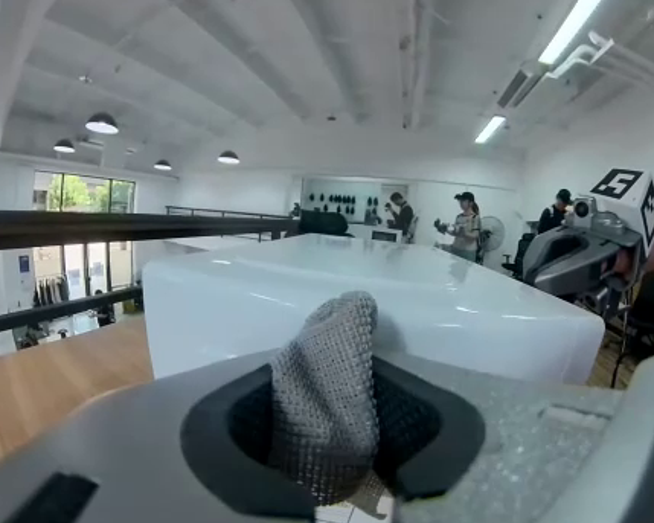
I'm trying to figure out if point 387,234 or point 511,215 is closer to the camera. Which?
Point 387,234.

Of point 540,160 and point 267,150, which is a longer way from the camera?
Point 267,150.

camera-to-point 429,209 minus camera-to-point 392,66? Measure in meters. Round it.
About 2.3 metres.

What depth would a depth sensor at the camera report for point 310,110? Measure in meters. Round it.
About 5.1 metres.

